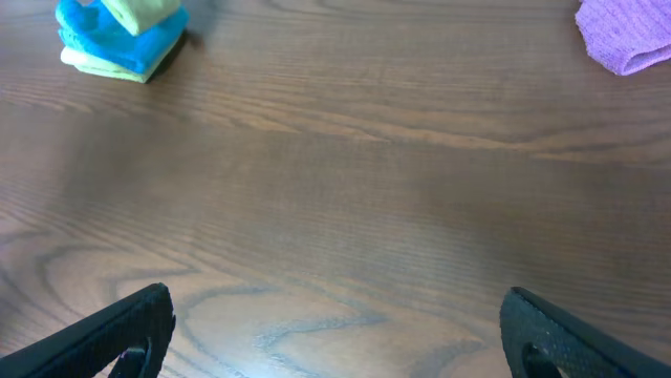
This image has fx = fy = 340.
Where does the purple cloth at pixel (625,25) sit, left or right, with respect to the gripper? Should be right.
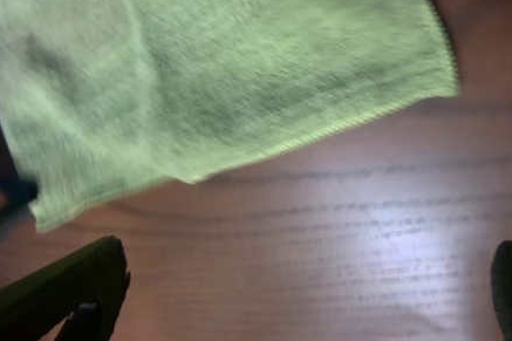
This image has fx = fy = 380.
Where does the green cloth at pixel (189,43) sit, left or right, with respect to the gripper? Should be left.
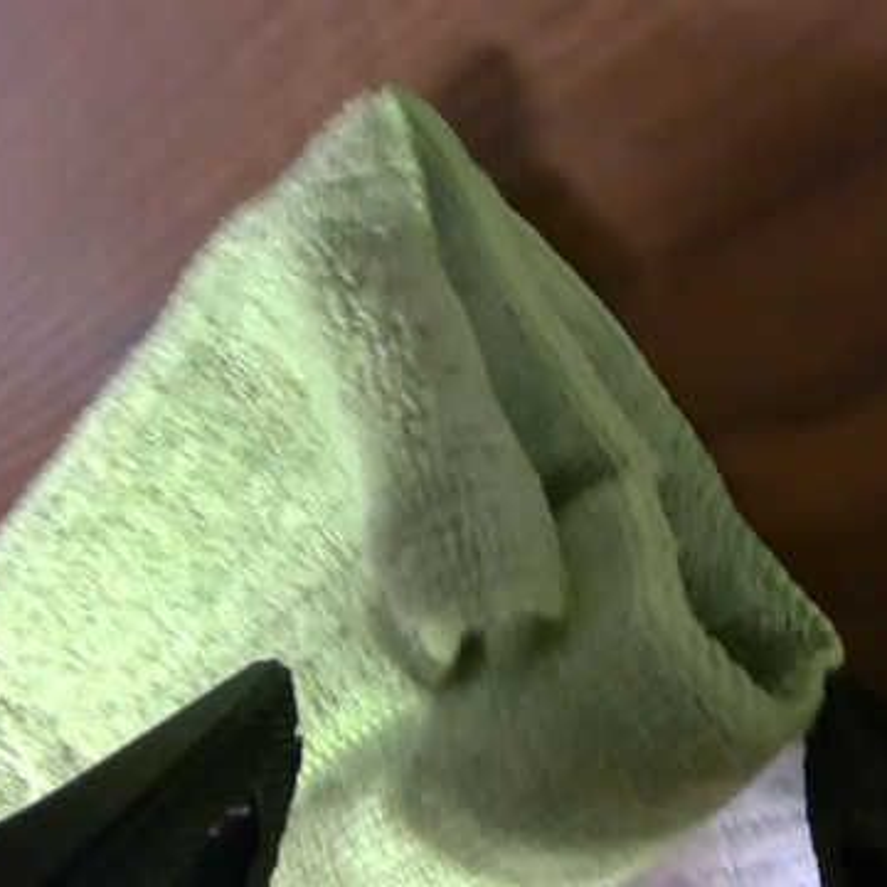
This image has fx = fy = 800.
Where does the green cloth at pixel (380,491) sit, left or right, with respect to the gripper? Should be left.
